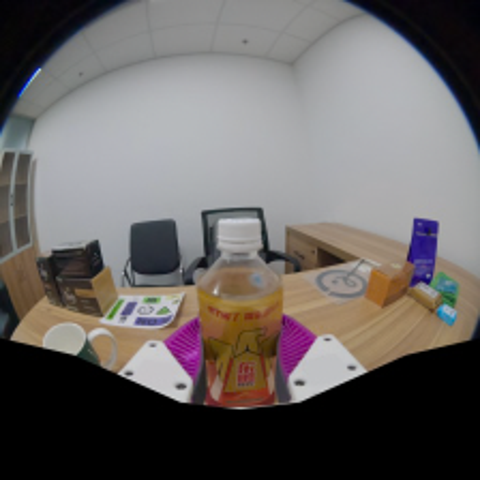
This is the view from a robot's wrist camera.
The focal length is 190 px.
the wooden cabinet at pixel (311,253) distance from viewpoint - 1.023 m
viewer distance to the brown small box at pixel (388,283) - 0.292 m
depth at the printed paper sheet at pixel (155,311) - 0.361 m
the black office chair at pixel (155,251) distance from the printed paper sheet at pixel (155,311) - 0.955 m
